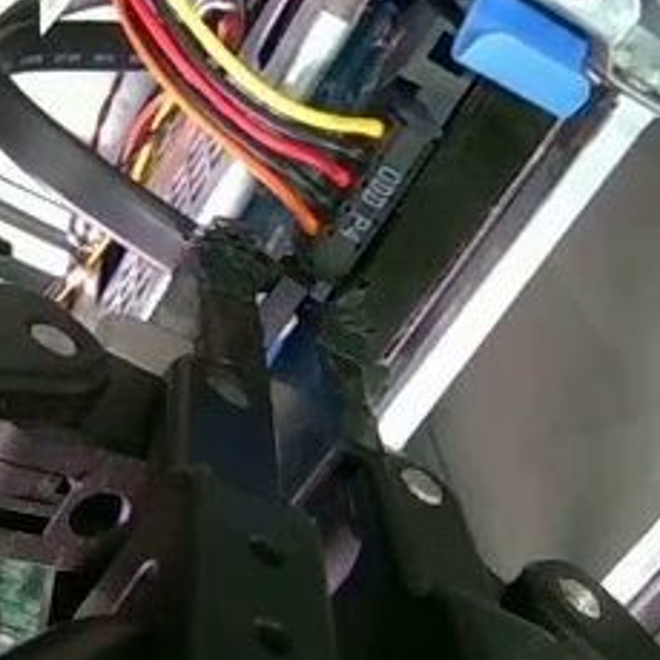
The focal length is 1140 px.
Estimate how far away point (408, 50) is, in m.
0.15
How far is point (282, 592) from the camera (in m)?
0.09
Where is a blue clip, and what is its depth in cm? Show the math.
Location: (526, 38)
Edge pixels: (464, 13), (592, 82)
Size in pixels = sqrt((592 - 464)^2 + (82 - 13)^2) = 145 px
Physical size: about 1.8 cm
Depth = focal length * physical size / size in pixels = 1140 * 1.8 / 145 = 14.2 cm
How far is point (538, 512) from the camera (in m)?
0.23
